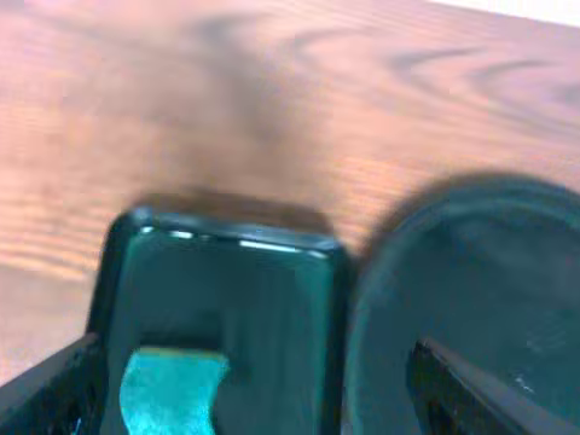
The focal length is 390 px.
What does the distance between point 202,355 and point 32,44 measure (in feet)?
1.048

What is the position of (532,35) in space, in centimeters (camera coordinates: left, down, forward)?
(-28.5, -21.5, 48.3)

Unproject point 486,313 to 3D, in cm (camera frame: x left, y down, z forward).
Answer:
(-17.3, 8.5, 36.0)

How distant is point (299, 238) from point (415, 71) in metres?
0.231

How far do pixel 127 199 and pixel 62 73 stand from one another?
137 millimetres

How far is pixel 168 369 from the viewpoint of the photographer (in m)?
0.283

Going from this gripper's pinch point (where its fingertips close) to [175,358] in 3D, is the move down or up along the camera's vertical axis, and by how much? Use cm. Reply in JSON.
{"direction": "down", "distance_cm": 7.2}

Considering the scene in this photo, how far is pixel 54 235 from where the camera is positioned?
0.303 m

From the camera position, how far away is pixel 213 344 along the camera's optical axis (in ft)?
1.005

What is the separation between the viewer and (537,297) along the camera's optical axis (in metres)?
0.374

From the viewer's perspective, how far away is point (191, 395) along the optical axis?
0.281m

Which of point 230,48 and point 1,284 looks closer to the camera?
point 1,284

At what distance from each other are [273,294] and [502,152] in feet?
0.938

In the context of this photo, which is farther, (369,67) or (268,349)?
(369,67)

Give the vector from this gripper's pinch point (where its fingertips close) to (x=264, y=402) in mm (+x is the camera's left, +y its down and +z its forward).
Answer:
(12, 111, 209)

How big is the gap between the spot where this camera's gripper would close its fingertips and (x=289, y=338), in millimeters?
236

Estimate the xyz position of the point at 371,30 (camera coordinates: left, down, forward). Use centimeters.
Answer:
(-8.7, -20.2, 43.0)

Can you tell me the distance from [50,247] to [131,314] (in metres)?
0.086

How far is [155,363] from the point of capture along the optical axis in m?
0.282

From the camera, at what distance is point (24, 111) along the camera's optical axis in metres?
0.324

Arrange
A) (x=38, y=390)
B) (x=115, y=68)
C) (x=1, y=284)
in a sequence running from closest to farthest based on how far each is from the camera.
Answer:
(x=38, y=390), (x=1, y=284), (x=115, y=68)

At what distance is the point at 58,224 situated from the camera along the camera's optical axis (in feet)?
1.003

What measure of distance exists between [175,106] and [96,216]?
4.86 inches

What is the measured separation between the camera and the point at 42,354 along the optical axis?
0.278 meters

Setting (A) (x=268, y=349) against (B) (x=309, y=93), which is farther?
(B) (x=309, y=93)

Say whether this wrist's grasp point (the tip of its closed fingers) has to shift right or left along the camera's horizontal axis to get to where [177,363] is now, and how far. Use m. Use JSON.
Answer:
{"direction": "left", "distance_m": 0.076}

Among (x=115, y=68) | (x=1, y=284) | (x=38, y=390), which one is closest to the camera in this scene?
(x=38, y=390)
